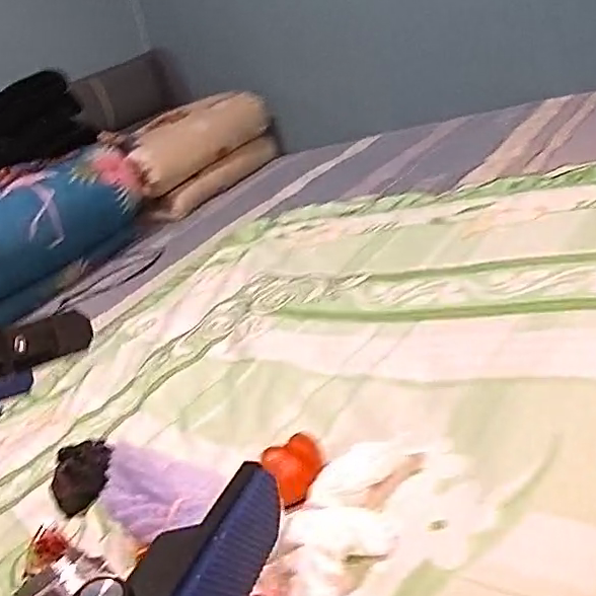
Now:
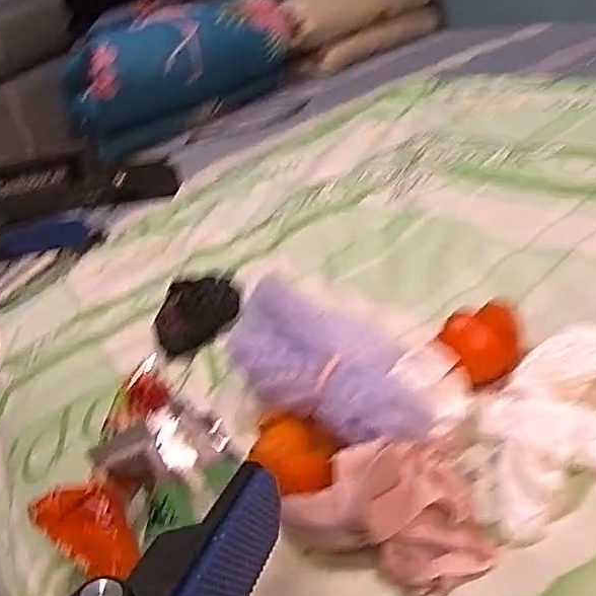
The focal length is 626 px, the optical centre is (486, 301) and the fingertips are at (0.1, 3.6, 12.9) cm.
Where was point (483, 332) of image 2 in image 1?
[291, 461]
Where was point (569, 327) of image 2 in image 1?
[355, 445]
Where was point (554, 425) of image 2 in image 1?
[336, 526]
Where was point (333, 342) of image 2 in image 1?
[176, 488]
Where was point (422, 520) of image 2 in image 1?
out of view
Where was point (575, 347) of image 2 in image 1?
[357, 460]
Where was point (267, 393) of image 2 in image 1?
[137, 533]
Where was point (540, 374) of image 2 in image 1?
[329, 488]
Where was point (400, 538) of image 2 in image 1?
out of view
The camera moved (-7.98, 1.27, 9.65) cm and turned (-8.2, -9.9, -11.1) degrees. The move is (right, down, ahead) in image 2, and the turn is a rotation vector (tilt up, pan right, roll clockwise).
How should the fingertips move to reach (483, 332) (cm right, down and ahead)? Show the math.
Same point in image 1: (291, 461)
Lens distortion: too large to triangulate
Estimated depth: about 36.3 cm
Right of the camera = (x - centre x) * depth / focal length = (483 - 486) * 36.3 / 626 = -0.2 cm
Down from the camera = (y - centre y) * depth / focal length = (332 - 301) * 36.3 / 626 = 1.8 cm
Offset = (right, down, depth) - fingertips = (-0.2, 1.8, 36.3) - (0.1, 3.6, 12.9) = (-0.3, -1.8, 23.4) cm
Would closing now pinch that exact spot? no
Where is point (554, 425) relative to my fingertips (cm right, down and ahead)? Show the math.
Same point in image 1: (336, 526)
Lens distortion: too large to triangulate
Estimated depth: about 28.5 cm
Right of the camera = (x - centre x) * depth / focal length = (554 - 486) * 28.5 / 626 = 3.1 cm
Down from the camera = (y - centre y) * depth / focal length = (425 - 301) * 28.5 / 626 = 5.6 cm
Offset = (right, down, depth) - fingertips = (3.1, 5.6, 28.5) - (0.1, 3.6, 12.9) = (3.0, 2.0, 15.6) cm
Would closing now pinch that exact spot? no
